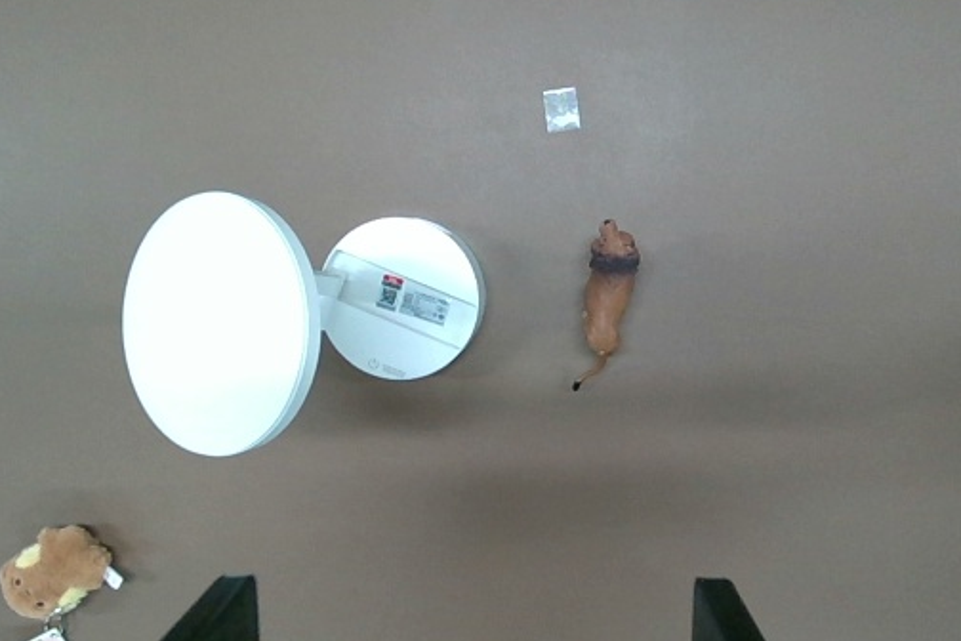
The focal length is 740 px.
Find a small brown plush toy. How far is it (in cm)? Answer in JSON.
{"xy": [54, 573], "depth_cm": 57.6}
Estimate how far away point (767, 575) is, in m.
0.567
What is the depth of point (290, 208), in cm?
56.1
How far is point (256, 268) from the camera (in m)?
0.316
